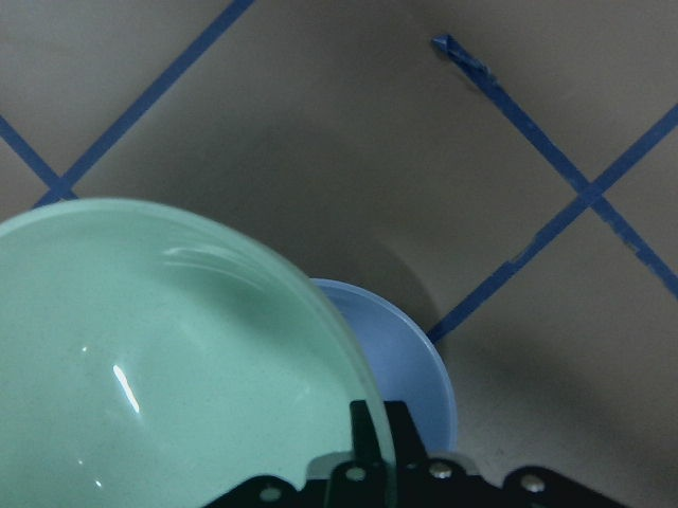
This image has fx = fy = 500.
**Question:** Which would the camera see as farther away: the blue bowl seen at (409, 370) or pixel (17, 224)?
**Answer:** blue bowl seen at (409, 370)

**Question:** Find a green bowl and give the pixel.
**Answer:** (159, 360)

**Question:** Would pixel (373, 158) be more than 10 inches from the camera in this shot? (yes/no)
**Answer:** yes

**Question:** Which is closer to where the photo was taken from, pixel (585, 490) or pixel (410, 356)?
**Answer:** pixel (585, 490)

